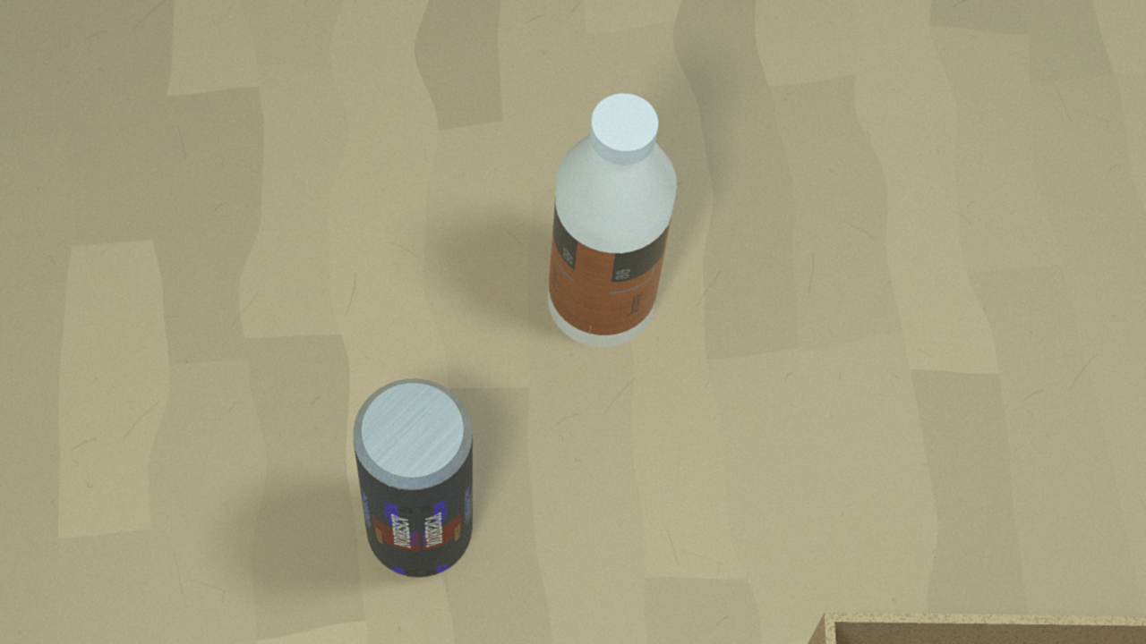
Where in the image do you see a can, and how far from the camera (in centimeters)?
(415,476), 88.2 centimeters

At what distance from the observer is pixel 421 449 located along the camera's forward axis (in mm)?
887

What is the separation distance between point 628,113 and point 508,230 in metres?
0.193

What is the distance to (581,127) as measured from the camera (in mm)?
1116

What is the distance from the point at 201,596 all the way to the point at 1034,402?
1.446 ft

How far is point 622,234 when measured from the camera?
0.945m

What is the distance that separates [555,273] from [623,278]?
0.153ft

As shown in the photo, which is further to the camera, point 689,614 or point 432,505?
point 689,614

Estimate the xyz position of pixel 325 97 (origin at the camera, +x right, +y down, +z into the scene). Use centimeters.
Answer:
(-13.7, -12.5, 111.7)

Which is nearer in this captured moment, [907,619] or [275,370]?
[907,619]

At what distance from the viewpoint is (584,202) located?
93.9cm

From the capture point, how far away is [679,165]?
110.9 centimetres

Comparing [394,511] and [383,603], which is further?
[383,603]

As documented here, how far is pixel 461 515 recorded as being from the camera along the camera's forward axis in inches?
37.32

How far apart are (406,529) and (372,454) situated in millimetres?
62

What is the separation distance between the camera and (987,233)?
1.100 m

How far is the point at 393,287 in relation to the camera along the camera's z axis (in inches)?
42.09

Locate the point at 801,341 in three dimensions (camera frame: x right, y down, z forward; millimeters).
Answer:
(121, 10, 1067)
